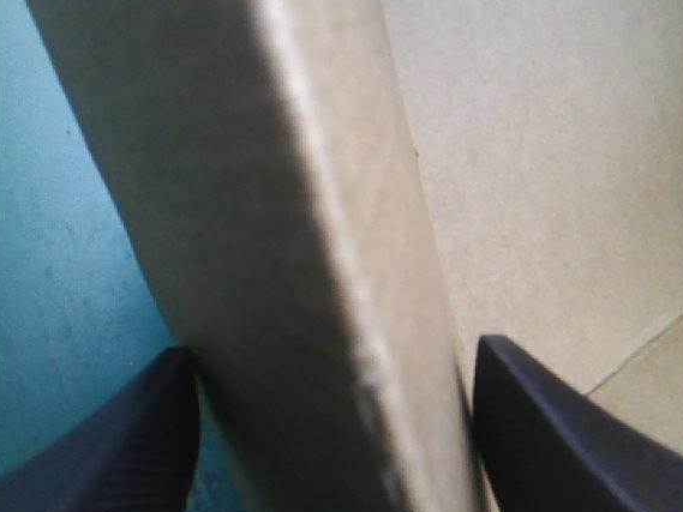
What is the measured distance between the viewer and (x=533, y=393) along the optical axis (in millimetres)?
93

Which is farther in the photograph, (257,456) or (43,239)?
(43,239)

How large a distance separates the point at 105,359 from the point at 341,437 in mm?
250

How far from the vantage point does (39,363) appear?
0.302 meters

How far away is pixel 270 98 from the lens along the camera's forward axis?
77mm

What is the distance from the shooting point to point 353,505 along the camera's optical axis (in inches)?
3.94

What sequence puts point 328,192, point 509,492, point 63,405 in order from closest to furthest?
point 328,192 → point 509,492 → point 63,405

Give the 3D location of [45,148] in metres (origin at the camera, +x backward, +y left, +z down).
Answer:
(-0.321, 0.162, -0.059)

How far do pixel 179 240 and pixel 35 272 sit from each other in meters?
0.246

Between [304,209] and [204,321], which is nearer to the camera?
[304,209]

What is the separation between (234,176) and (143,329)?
25.7 centimetres

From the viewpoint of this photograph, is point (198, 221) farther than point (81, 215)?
No

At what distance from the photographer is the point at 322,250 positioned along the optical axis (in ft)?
0.273

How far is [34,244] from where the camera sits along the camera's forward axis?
1.020ft

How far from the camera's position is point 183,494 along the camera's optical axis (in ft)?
0.359

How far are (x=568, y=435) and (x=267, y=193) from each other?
52 millimetres

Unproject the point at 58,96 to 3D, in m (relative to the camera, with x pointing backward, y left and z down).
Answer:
(-0.328, 0.159, -0.090)

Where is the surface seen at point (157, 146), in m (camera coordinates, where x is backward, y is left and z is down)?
(-0.093, 0.029, -0.017)

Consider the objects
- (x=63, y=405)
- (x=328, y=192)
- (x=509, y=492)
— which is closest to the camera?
(x=328, y=192)

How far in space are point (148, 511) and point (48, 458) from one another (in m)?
0.020

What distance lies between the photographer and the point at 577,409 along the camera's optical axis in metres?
0.089

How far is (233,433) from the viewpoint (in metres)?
0.122

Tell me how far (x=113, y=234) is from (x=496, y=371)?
0.268 m
